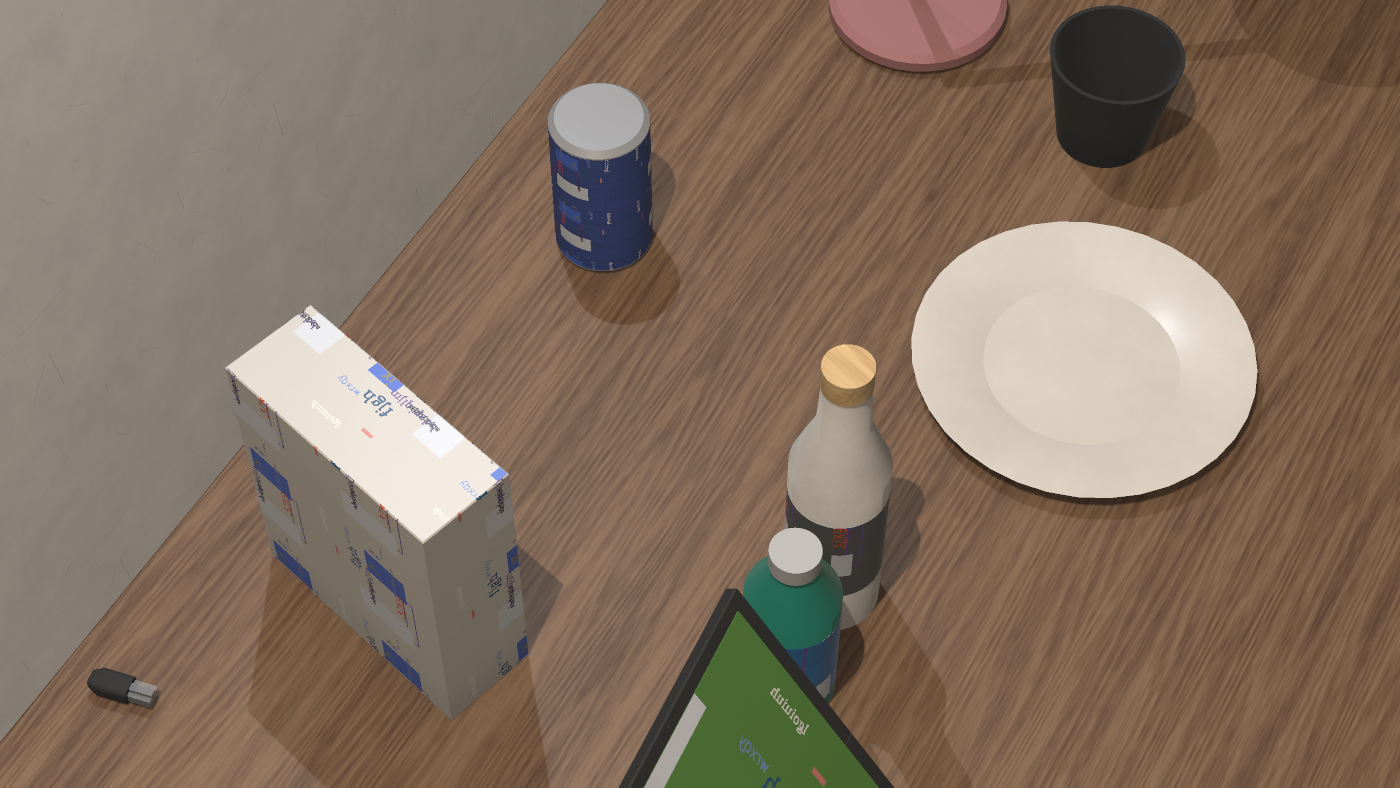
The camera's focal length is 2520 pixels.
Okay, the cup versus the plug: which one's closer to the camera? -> the plug
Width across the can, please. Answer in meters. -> 0.06 meters
